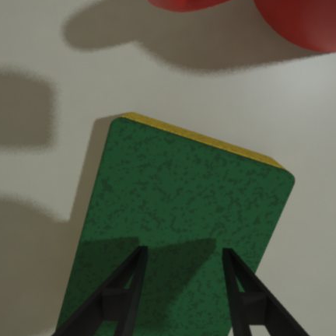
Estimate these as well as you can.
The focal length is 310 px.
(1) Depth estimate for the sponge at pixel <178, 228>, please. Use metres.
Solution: 0.11 metres
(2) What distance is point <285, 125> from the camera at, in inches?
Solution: 5 inches
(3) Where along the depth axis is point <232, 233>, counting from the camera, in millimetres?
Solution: 107 millimetres
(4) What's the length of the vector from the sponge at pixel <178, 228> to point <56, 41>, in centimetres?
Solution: 8 centimetres
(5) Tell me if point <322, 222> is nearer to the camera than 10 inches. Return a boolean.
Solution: true
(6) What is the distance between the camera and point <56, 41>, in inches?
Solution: 5 inches
